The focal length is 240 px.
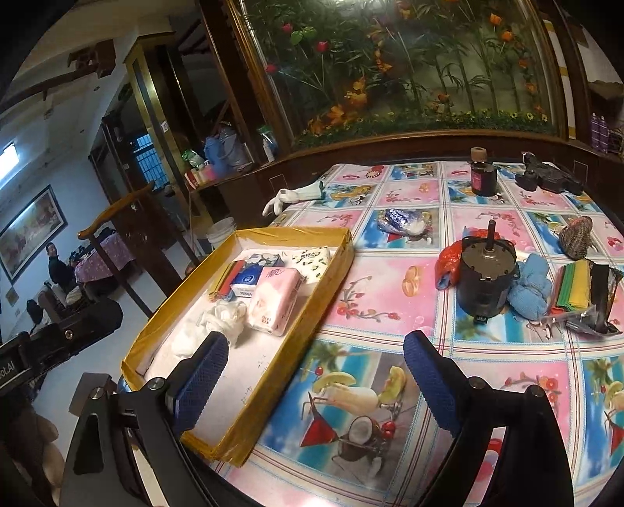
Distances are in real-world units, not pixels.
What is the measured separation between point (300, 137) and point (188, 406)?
166.8 cm

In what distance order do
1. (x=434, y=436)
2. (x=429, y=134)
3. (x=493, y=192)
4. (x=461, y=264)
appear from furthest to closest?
(x=429, y=134) → (x=493, y=192) → (x=461, y=264) → (x=434, y=436)

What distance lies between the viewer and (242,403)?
0.665 ft

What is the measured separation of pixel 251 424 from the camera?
0.163 m

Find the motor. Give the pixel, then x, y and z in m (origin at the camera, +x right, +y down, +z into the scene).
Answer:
[486,281], at (0.148, 0.012, 0.172)

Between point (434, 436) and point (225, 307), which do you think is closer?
point (434, 436)

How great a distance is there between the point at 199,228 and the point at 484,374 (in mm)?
2502

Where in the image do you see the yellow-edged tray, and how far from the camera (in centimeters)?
[343,249], 31.0 centimeters

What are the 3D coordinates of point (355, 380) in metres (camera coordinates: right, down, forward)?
(0.035, 0.101, 0.199)

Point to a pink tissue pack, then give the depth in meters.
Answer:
[275, 298], 0.261 meters

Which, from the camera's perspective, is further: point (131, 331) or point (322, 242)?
point (131, 331)

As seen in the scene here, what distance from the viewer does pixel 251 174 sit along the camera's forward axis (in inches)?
59.23

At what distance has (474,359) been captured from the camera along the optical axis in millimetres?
170

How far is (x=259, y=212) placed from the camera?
171.3 cm

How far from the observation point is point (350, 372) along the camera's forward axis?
0.677ft

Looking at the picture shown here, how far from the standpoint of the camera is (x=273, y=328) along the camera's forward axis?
0.248 metres

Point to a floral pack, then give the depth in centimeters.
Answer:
[312,262], 31.5 centimeters

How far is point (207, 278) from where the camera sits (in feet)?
1.265

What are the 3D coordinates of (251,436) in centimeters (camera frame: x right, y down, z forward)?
(-5.4, 14.2, 16.2)

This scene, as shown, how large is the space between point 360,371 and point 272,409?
8.9 centimetres

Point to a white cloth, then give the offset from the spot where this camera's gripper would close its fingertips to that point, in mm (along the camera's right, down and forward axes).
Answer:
[224, 318], offset (-103, 20, 122)

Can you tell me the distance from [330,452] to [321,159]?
1515 mm
